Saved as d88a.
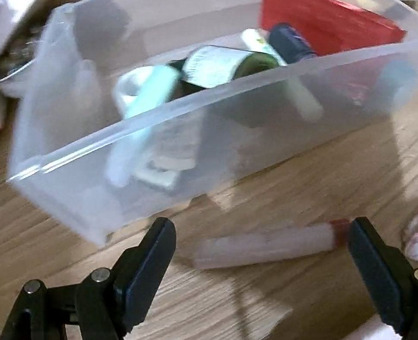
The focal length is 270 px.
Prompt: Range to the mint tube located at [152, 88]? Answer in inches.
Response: 5.4

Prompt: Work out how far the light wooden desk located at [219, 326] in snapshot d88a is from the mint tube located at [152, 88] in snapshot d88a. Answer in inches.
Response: 5.0

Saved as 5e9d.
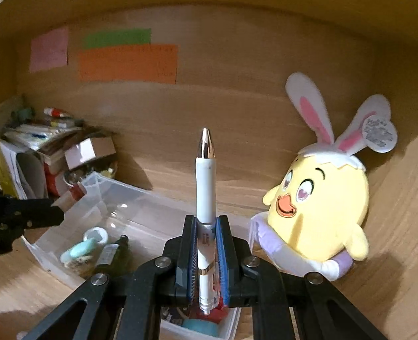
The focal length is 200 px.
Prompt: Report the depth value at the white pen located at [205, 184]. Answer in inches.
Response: 4.3

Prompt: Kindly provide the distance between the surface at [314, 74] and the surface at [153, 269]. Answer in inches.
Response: 12.4

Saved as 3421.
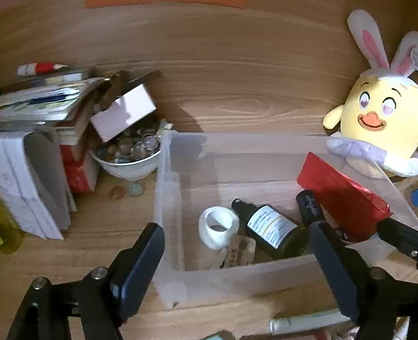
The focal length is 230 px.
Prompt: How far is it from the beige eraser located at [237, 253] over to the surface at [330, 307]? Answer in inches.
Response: 4.5

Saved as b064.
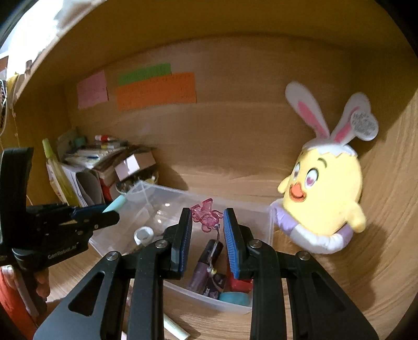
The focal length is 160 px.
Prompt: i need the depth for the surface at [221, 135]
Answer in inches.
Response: 12.6

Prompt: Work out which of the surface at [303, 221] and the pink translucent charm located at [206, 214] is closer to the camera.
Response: pink translucent charm located at [206, 214]

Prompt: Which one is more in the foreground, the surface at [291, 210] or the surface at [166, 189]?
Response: surface at [291, 210]

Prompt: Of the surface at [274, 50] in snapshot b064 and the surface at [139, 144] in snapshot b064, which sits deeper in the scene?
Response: surface at [139, 144] in snapshot b064

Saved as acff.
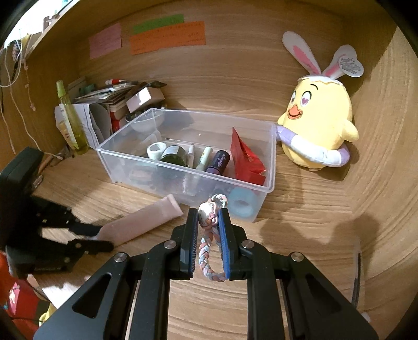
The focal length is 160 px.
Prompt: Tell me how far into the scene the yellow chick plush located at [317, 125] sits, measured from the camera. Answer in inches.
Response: 7.7

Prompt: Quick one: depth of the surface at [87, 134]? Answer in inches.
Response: 12.9

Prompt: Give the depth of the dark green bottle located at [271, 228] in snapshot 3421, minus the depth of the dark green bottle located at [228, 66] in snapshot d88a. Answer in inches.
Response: 2.5

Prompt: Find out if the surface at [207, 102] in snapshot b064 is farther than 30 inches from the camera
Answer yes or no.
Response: no

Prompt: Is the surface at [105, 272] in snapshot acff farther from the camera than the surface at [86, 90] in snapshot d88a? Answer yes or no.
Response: no

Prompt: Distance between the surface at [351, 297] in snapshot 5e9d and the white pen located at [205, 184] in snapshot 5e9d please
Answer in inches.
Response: 11.2

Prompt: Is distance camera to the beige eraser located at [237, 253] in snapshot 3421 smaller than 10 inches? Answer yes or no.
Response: yes

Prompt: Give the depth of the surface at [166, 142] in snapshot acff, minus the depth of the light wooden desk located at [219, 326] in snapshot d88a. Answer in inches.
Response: 9.3

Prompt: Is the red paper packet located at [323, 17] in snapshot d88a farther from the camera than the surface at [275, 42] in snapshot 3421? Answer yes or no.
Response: no

